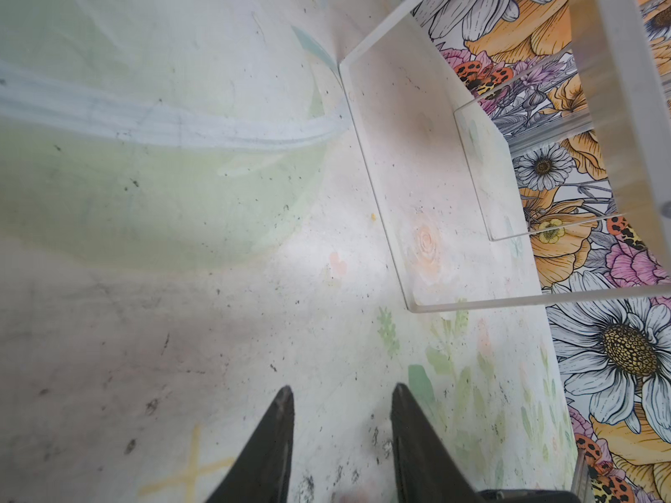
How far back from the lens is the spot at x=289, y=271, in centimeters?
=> 15.9 centimeters
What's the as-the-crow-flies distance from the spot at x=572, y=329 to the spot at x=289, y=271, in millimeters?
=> 828 millimeters
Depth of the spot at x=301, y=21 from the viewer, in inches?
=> 8.2 inches
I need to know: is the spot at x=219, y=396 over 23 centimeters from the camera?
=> no
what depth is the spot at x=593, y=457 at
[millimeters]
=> 651 millimeters
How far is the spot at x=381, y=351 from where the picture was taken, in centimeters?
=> 20.2 centimeters
